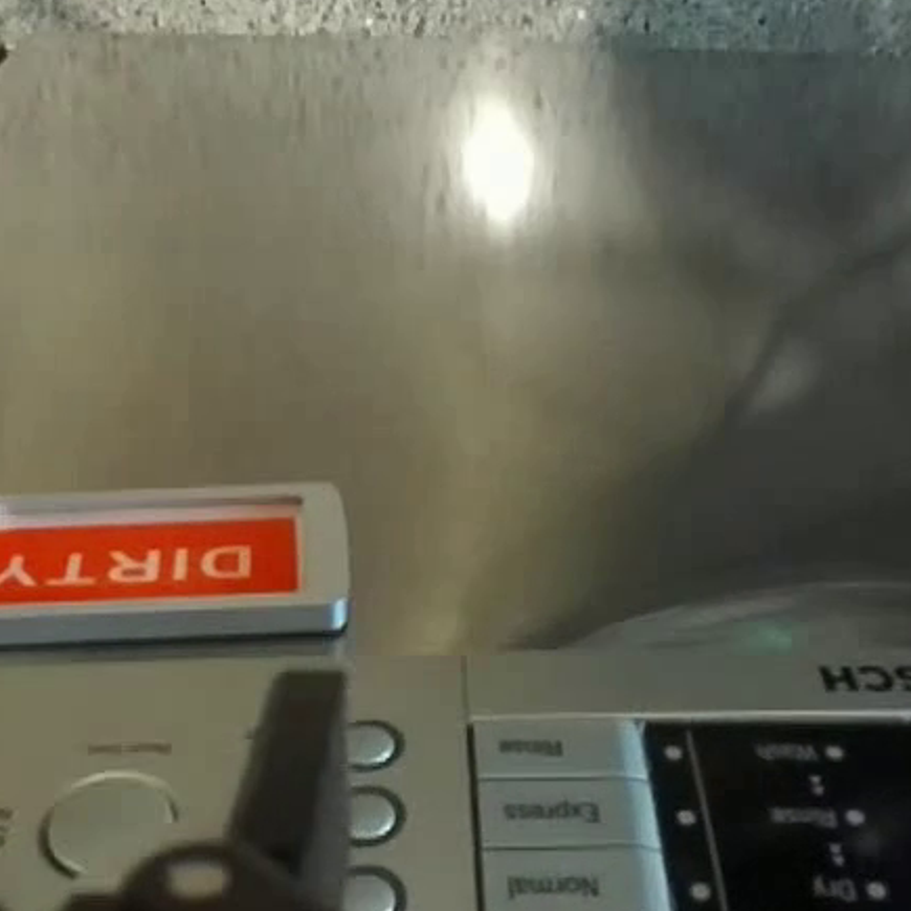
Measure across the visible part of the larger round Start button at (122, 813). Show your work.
Actual size ≈ 2.2 cm
Opposite edges: (49, 862), (166, 785)
Size in pixels = √((166 - 49)² + (862 - 785)²) = 140 px
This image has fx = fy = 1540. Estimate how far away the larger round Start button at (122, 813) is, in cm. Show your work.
Distance from the camera = focal length × actual size / size in pixels = 1540 × 2.2 / 140 = 24.2 cm
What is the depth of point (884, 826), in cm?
25.6
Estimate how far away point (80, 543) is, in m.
0.334
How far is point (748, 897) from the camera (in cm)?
24.3
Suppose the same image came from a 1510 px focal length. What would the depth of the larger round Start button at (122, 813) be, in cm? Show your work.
Distance from the camera = focal length × actual size / size in pixels = 1510 × 2.2 / 140 = 23.7 cm
